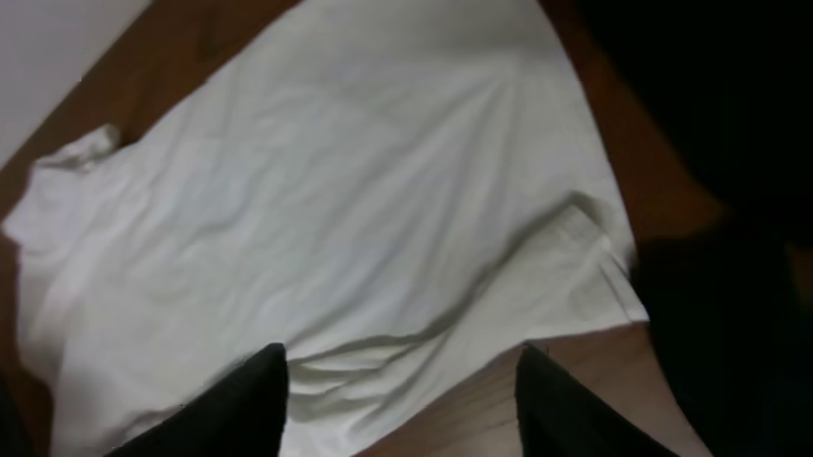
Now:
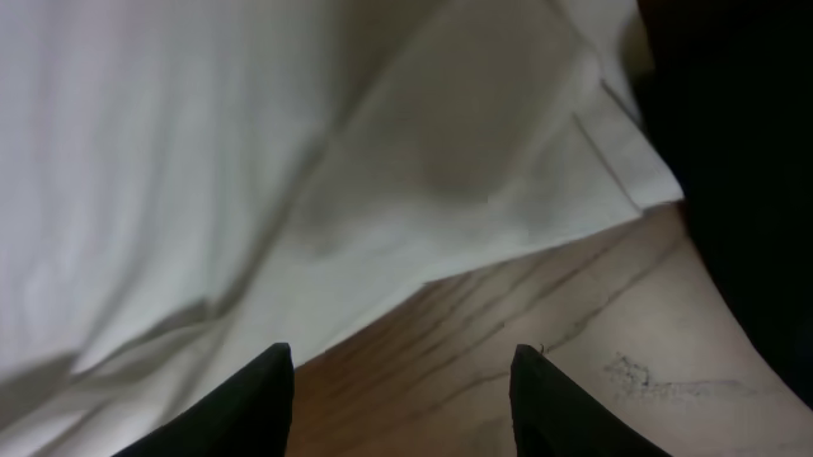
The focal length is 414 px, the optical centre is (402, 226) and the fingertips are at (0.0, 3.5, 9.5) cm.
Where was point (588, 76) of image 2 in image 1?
[604, 245]
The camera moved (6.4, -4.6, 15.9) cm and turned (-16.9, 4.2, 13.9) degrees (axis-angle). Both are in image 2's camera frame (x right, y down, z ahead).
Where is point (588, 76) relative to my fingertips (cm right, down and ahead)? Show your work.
Same point in image 1: (604, 245)
Lens distortion: too large to triangulate
Depth by eye: about 11.2 cm
Right of the camera = (x - centre x) * depth / focal length = (588 - 402) * 11.2 / 414 = 5.0 cm
Down from the camera = (y - centre y) * depth / focal length = (76 - 226) * 11.2 / 414 = -4.1 cm
Offset = (right, down, depth) - fingertips = (5.0, -4.1, 11.2) - (0.0, 3.5, 9.5) = (5.0, -7.6, 1.7) cm
Between the fingers? no
